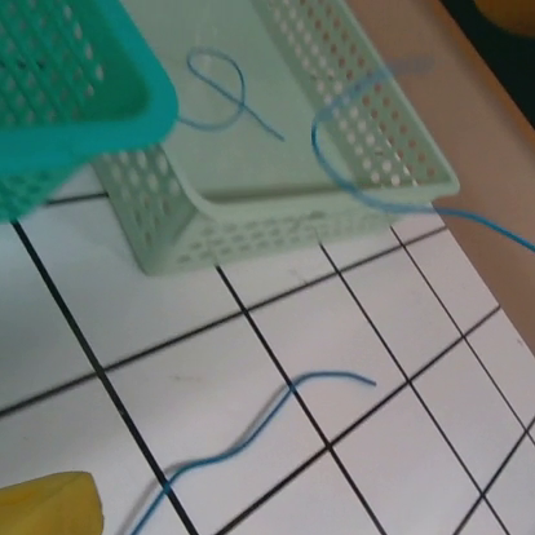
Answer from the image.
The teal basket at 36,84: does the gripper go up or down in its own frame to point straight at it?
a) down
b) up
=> b
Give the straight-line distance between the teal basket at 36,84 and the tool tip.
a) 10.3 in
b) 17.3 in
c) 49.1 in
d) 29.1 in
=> a
